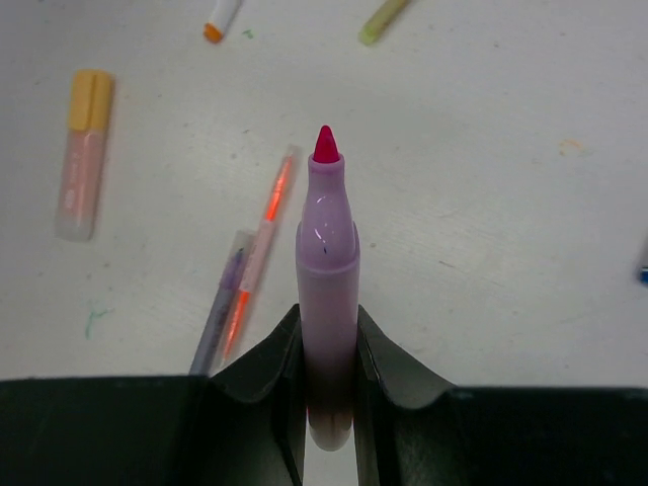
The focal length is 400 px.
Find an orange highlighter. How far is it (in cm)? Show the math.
Pixel: (91, 101)
Edges: (73, 240), (94, 69)
Size in pixels = sqrt((94 - 73)^2 + (240 - 69)^2) = 172 px
Physical size: about 11.7 cm
Distance = focal length * physical size / size in pixels = 400 * 11.7 / 172 = 27.2 cm
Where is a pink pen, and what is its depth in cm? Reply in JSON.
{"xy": [327, 252], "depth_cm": 8.4}
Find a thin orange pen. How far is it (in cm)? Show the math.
Pixel: (259, 250)
Edges: (222, 361), (293, 149)
Size in pixels = sqrt((293 - 222)^2 + (361 - 149)^2) = 224 px
Physical size: about 14.9 cm
Distance = focal length * physical size / size in pixels = 400 * 14.9 / 224 = 26.6 cm
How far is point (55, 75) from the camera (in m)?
0.285
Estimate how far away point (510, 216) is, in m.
0.253
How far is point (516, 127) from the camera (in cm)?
25.5
